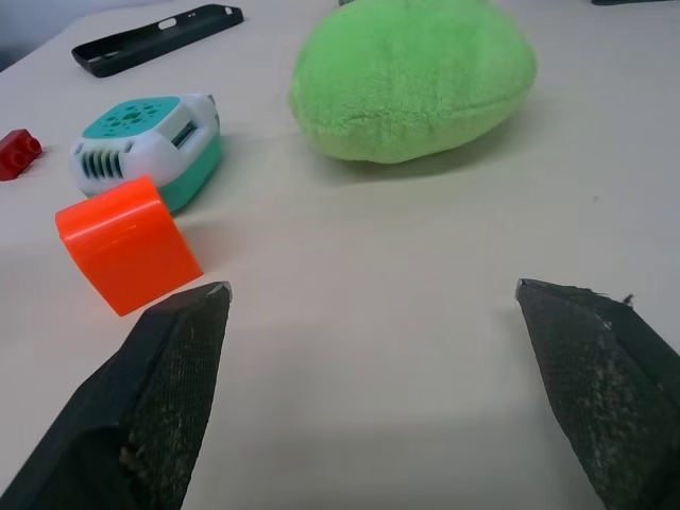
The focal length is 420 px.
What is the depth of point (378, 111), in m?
0.145
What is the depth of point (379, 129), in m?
0.148
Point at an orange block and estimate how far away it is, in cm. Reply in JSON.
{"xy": [129, 244], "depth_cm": 13.7}
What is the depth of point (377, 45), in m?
0.151
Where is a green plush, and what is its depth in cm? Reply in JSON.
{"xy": [414, 74], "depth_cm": 14.4}
